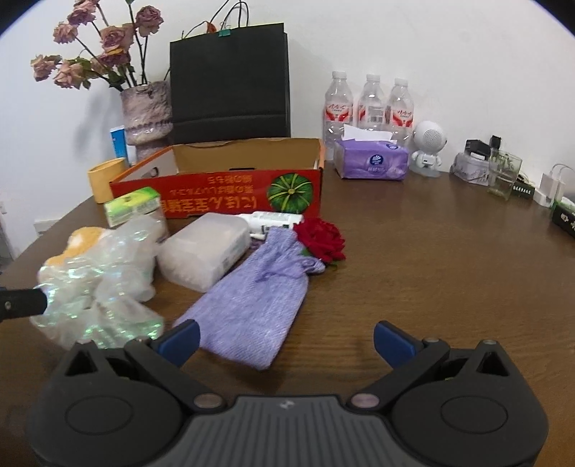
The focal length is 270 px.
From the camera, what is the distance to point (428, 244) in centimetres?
30.7

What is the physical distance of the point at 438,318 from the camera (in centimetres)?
21.0

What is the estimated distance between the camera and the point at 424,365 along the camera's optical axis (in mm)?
70

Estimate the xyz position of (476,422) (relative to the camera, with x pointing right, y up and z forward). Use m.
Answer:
(0.041, -0.036, 0.039)

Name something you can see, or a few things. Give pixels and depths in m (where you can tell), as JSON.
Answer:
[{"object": "red fabric rose", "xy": [322, 241], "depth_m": 0.264}, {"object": "red box", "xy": [223, 194], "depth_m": 0.345}, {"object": "frosted plastic case", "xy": [205, 252], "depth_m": 0.231}, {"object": "lilac knitted pouch", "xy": [259, 302], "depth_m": 0.204}, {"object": "small white tube", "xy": [273, 219]}]

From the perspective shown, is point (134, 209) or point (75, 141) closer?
point (134, 209)

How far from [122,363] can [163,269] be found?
19.1cm

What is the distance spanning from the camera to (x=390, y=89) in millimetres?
513

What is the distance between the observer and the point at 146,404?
4.9 centimetres

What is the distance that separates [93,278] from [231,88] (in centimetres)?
45.4

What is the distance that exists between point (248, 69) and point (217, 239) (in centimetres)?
40.0

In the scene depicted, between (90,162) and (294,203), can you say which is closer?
(294,203)

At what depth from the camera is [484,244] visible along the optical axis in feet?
1.007

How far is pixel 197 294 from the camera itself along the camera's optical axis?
241mm

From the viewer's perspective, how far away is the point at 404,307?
8.82 inches

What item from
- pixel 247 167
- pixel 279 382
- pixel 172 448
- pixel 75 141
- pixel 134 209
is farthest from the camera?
pixel 75 141

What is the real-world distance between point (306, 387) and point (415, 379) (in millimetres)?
118

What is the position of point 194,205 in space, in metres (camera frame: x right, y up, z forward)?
(-0.132, 0.076, 0.359)
